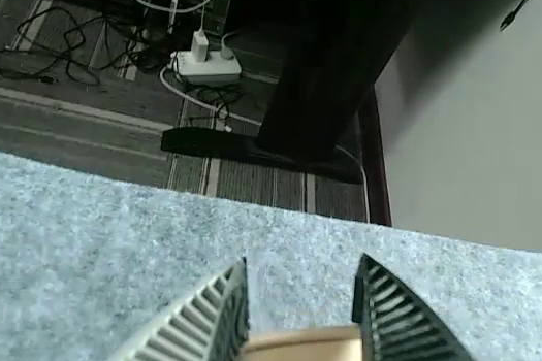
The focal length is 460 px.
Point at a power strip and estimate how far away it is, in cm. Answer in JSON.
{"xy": [216, 70], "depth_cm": 115.7}
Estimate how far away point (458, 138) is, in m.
0.903
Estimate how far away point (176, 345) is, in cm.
9.5
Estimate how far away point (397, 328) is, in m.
0.101
